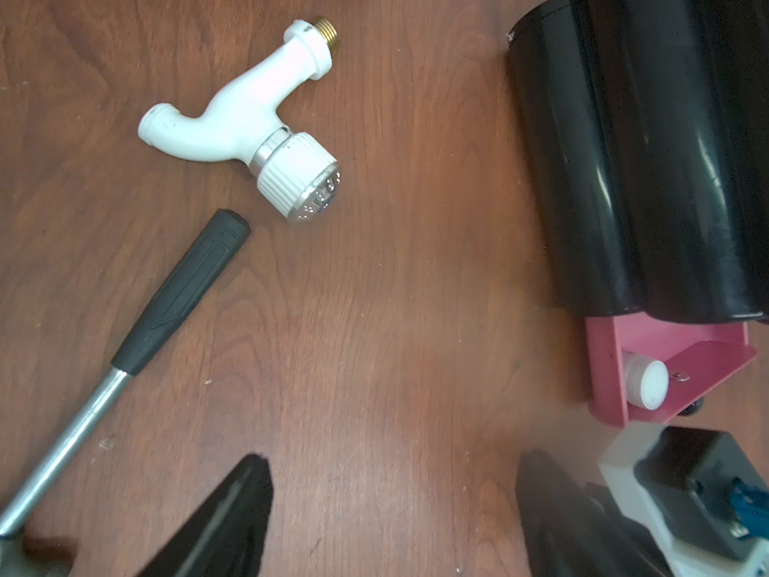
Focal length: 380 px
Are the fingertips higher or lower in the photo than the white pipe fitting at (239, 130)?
Lower
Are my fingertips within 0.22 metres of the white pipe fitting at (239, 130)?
Yes
